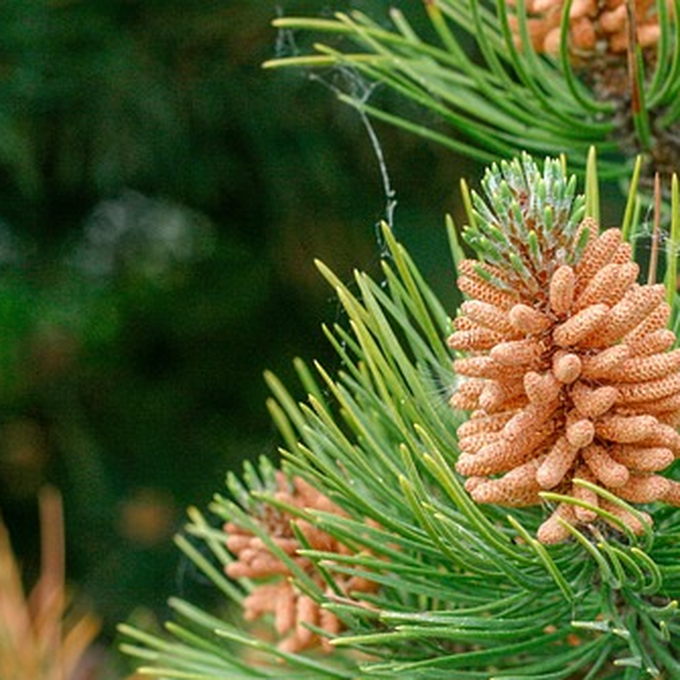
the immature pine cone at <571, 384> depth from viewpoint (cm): 28.3
